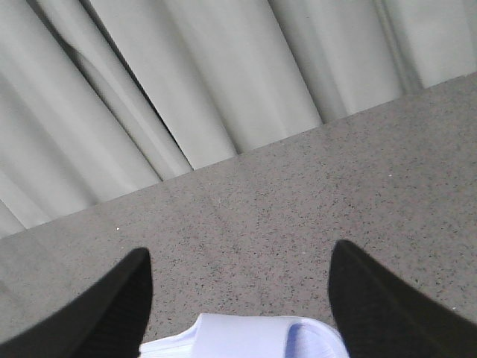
In the gripper's frame, the slipper at (218, 335) sits relative to its pointing line, up or down, at 0.161 m down.
The approach-axis offset between the TCP and the slipper at (218, 335) is 0.136 m.
To reach the slipper at (218, 335), the hand has to go left.
